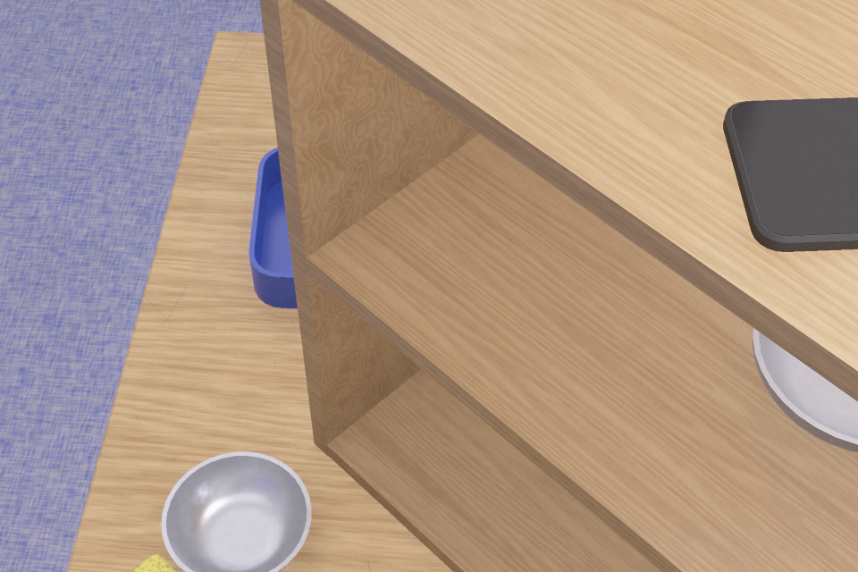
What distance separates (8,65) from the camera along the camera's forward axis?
2058 mm

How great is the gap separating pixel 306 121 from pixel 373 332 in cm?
21.6

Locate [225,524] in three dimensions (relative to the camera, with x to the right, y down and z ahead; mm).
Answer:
(-133, 156, 841)

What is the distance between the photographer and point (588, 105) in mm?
502

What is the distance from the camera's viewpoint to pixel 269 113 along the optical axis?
108.3 cm

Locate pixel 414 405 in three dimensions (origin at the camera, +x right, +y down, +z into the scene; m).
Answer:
(-0.010, 0.082, 0.887)

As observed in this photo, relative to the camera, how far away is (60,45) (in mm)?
2089

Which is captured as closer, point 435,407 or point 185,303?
point 435,407

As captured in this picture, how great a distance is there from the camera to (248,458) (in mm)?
845

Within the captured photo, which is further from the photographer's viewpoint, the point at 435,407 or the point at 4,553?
the point at 4,553

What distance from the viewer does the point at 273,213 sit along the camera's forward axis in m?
1.009

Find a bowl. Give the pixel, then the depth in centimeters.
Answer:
(237, 515), 84.5 centimeters

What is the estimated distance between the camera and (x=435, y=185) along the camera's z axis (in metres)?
0.745

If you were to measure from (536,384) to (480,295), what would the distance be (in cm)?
6.4

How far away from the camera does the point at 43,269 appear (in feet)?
5.905

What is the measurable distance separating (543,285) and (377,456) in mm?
221

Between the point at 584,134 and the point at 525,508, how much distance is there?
0.401m

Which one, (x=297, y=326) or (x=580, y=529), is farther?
(x=297, y=326)
